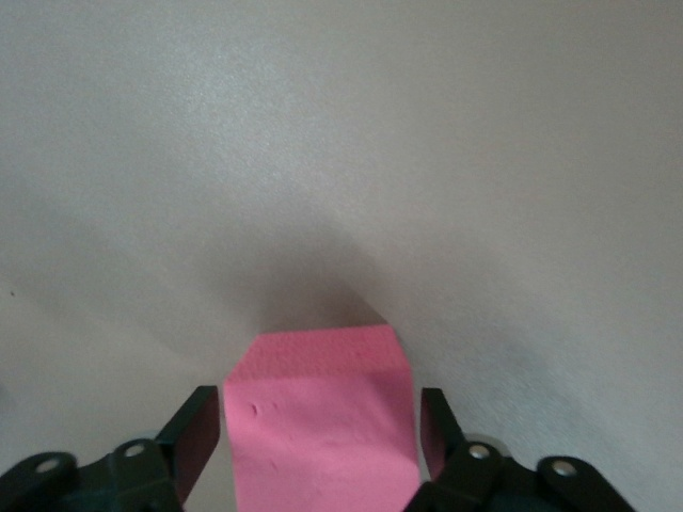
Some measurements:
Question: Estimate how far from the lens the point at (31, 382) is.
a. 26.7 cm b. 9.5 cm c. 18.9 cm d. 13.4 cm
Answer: c.

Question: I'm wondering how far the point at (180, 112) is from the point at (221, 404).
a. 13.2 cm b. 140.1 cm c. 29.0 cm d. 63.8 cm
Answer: a.

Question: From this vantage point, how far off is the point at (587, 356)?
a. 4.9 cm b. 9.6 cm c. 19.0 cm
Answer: c.

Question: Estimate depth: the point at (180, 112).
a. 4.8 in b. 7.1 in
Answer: b.

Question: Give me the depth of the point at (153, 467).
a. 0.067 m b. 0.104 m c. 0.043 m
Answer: b.

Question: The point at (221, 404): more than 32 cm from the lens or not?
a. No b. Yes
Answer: a.

